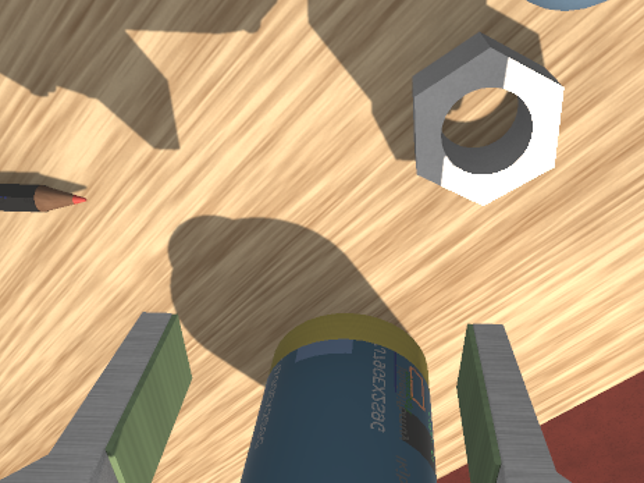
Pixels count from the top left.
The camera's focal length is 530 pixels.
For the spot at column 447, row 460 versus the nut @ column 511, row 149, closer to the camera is the nut @ column 511, row 149.
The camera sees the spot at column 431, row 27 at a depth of 149 mm.
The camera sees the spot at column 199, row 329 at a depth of 219 mm.
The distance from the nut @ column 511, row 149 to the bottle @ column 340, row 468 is 104 mm.
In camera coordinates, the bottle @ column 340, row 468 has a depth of 149 mm.
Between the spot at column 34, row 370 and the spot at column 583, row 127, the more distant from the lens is the spot at column 34, row 370.
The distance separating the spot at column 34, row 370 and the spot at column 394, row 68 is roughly 200 mm.
